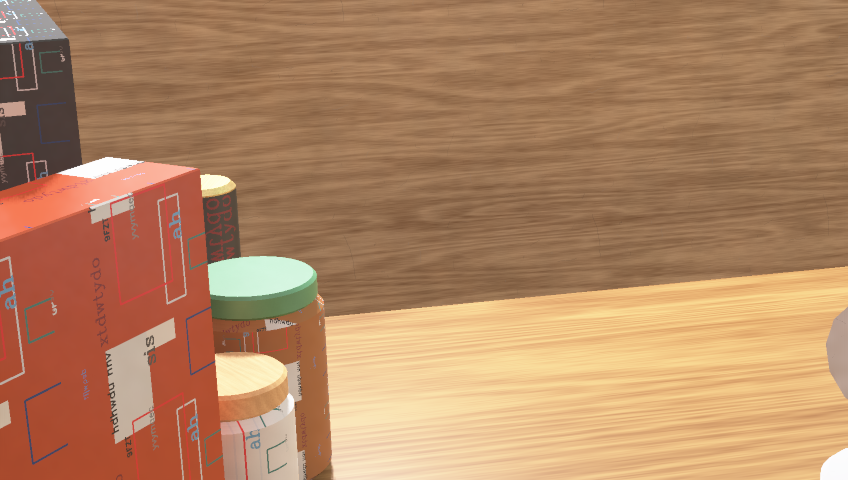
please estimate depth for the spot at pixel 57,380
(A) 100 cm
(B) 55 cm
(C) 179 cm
(B)
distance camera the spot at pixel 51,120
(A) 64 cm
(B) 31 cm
(A)
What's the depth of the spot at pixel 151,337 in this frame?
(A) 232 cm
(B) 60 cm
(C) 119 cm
(B)
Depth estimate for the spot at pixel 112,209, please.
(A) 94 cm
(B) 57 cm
(B)
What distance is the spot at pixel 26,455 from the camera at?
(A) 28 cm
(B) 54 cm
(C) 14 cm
(B)
